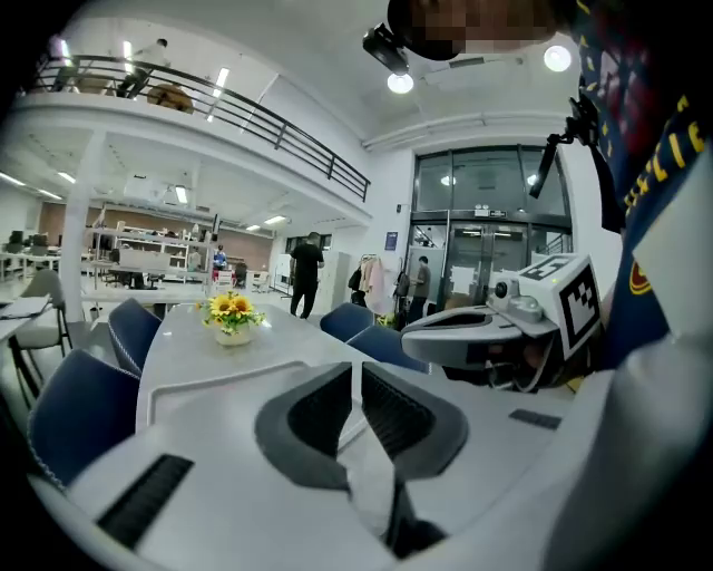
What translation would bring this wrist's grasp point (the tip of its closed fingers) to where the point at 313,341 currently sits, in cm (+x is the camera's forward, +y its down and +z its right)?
(54.8, 18.1, -18.2)

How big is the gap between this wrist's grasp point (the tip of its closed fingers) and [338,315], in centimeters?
102.2

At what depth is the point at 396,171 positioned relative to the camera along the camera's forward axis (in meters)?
3.491

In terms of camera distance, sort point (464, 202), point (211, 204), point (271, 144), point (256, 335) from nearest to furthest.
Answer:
point (256, 335) → point (271, 144) → point (464, 202) → point (211, 204)

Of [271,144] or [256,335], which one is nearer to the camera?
[256,335]

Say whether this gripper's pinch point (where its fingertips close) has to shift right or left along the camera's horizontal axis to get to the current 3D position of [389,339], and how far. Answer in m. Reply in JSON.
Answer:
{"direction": "right", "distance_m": 0.131}

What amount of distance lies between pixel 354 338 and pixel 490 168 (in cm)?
405.5

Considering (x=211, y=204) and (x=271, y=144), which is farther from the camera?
(x=211, y=204)

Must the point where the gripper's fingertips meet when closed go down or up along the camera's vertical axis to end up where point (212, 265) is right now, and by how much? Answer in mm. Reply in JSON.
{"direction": "up", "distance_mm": 315}

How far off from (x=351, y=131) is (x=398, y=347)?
4.686 metres

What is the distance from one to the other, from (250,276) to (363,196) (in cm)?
417.3

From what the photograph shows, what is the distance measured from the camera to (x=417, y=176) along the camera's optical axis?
11.120ft

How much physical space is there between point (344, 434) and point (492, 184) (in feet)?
13.401

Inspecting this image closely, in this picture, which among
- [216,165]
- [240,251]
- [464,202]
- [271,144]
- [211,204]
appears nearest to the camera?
[216,165]

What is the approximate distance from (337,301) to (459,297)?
2.712m

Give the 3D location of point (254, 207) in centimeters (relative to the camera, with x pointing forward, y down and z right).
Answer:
(367.5, -194.2, -256.9)

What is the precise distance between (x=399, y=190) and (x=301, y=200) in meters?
2.154

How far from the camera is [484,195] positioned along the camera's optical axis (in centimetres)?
256.4

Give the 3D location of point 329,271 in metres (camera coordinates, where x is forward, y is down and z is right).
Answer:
(4.156, -0.327, -0.673)

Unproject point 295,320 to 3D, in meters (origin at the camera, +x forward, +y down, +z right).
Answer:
(0.870, 0.195, -0.326)

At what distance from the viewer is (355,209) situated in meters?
3.669

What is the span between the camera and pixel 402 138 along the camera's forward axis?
2.918 metres

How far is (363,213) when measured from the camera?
385.3 centimetres

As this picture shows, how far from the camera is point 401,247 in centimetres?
338.8

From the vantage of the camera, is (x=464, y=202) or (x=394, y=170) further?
(x=394, y=170)

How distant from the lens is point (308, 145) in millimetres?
2566

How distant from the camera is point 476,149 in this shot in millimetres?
2518
